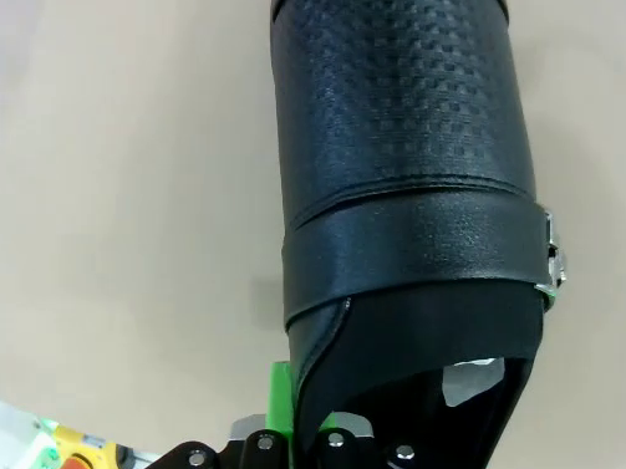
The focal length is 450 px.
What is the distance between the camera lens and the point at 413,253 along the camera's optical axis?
0.091m

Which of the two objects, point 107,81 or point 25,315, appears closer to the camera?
point 107,81

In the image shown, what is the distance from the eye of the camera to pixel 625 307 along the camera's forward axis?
19.0 cm

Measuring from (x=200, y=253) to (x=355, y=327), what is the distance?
13.7 cm

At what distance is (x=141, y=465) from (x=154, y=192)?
422 mm

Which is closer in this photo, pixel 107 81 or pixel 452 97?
pixel 452 97

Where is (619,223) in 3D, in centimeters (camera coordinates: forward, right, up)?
(17.9, 14.4, 0.8)

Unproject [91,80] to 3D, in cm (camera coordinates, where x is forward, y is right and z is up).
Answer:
(19.5, -10.7, 7.7)

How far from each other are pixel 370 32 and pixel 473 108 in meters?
0.030

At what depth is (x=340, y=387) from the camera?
9.6 cm

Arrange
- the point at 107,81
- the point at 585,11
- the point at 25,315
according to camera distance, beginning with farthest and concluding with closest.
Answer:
1. the point at 25,315
2. the point at 107,81
3. the point at 585,11

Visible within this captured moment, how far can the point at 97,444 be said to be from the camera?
406 millimetres

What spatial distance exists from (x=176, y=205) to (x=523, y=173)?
15.8cm

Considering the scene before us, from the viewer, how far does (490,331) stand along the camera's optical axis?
89 mm

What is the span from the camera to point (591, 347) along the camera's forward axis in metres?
0.200

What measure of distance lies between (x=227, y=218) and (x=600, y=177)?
0.569 feet

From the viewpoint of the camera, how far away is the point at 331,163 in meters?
0.101

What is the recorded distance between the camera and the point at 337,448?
0.096 metres

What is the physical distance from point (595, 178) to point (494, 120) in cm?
11.2

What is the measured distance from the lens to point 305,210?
0.346ft

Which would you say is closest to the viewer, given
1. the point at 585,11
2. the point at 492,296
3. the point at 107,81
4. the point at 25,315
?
the point at 492,296

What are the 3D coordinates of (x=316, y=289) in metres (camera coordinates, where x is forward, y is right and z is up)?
(0.100, 0.001, -0.012)
